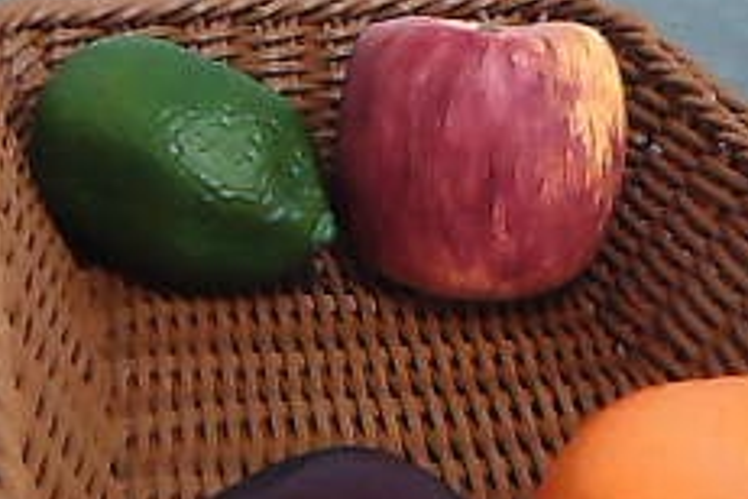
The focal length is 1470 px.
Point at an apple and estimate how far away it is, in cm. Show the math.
Location: (477, 134)
Endpoints: (337, 153), (622, 166)
Apparent size = √((622 - 337)² + (166 - 153)²) = 285 px
True size ≈ 6.8 cm
Distance = focal length · true size / apparent size = 1470 · 6.8 / 285 = 35.1 cm
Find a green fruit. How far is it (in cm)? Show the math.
Location: (173, 166)
Endpoints: (37, 112), (334, 234)
Apparent size = √((334 - 37)² + (234 - 112)²) = 321 px
True size ≈ 8.0 cm
Distance = focal length · true size / apparent size = 1470 · 8.0 / 321 = 36.6 cm
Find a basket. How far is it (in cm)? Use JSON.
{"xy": [102, 396], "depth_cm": 33.4}
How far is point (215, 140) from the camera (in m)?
0.353
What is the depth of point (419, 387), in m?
0.350
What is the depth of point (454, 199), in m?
0.343
